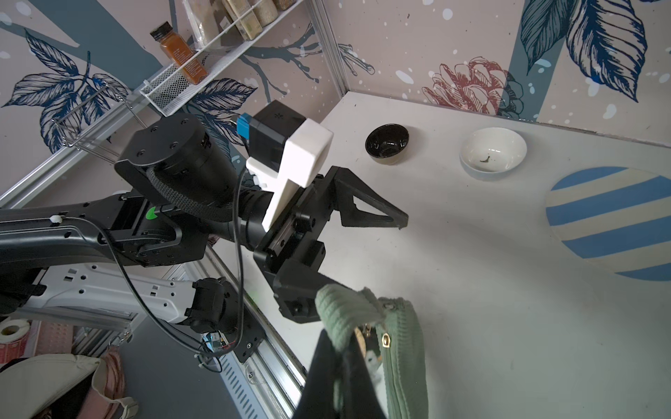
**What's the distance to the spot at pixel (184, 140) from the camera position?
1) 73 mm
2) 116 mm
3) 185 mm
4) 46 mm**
3) 185 mm

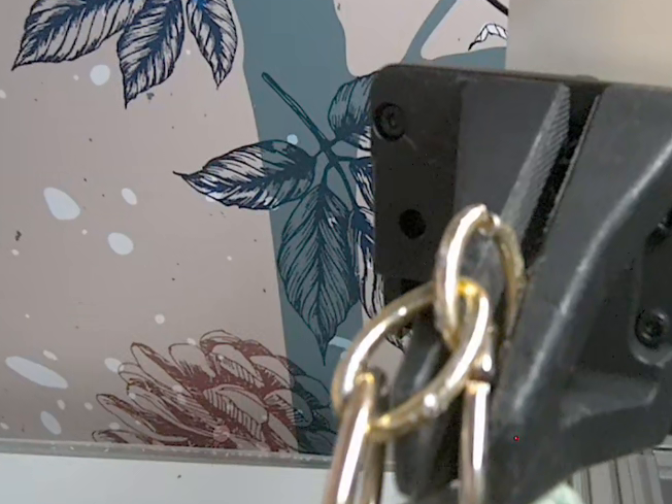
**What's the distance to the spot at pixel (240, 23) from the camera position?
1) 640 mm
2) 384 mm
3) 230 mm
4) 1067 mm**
1) 640 mm

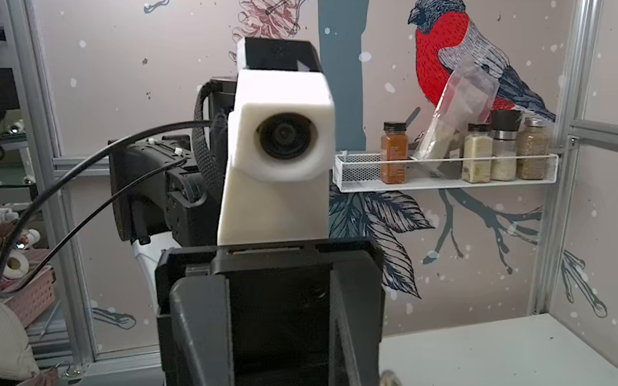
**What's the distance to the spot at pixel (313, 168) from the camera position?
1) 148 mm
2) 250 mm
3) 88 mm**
1) 148 mm

